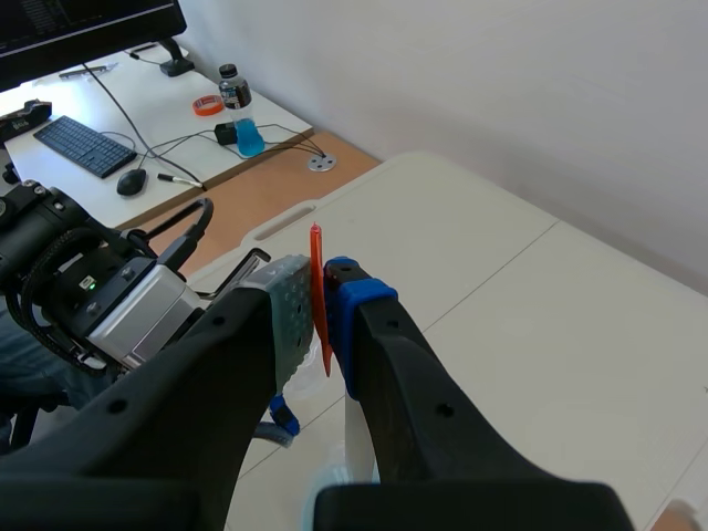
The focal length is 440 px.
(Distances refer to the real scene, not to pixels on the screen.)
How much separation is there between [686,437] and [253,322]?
0.46m

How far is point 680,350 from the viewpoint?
1.457ft

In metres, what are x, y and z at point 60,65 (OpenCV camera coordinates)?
(-0.849, -0.560, 1.208)

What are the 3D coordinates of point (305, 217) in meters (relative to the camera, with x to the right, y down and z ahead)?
(-0.079, -0.067, 0.631)

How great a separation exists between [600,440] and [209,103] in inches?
53.06

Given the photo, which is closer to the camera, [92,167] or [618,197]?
[618,197]

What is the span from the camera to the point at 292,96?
1247mm

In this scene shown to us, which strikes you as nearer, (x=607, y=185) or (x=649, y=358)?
(x=649, y=358)

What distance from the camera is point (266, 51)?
121.5 cm

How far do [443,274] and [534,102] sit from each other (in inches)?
13.26

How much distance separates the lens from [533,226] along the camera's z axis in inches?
22.86

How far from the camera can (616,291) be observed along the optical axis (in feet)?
1.64

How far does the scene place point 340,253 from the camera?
0.58 m

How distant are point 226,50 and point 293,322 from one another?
1529mm

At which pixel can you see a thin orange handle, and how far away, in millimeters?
(315,285), 126 millimeters

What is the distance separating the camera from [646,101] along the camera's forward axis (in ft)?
1.78

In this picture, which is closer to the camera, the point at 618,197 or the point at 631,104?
the point at 631,104

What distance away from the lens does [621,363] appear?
0.44 meters
